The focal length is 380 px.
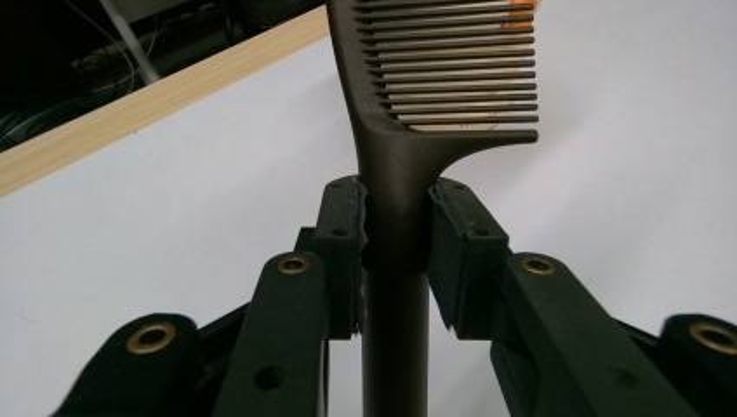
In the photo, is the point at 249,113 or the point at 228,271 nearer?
the point at 228,271

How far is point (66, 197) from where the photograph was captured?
0.827 ft

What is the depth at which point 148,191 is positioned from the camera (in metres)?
0.249

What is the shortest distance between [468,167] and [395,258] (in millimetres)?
157

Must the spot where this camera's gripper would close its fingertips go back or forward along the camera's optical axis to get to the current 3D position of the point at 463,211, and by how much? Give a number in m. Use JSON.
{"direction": "back", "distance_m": 0.023}

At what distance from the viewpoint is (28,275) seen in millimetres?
215

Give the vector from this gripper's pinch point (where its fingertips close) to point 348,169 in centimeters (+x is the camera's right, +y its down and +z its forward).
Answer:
(-2.3, -2.8, 13.5)

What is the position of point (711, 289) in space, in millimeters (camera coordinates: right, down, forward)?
(164, 39, 180)

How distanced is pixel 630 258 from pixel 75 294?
29.6 cm

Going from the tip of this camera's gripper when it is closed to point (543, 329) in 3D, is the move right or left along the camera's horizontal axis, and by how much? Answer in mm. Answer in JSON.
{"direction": "right", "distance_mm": 17}

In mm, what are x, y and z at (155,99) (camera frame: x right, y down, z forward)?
(-203, -104, 356)

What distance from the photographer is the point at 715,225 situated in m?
0.200

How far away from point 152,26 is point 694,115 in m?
2.019

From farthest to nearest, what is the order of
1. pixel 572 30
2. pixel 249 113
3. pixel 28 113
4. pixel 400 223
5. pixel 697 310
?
pixel 28 113
pixel 572 30
pixel 249 113
pixel 697 310
pixel 400 223

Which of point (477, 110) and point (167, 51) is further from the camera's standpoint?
point (167, 51)

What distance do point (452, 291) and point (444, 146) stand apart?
37 millimetres

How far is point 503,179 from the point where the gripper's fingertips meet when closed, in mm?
141

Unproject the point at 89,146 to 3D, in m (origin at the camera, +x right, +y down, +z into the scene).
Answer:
(-0.240, -0.053, 0.322)

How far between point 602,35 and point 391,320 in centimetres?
34.3

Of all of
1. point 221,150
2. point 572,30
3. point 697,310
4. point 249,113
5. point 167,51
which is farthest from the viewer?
point 167,51

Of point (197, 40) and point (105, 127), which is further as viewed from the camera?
point (197, 40)

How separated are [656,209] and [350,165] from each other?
0.590ft

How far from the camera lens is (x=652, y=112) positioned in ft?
0.844

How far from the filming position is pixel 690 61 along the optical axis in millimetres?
288

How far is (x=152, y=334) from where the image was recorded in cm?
6.1

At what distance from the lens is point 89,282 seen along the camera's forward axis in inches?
8.23

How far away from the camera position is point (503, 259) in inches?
3.03
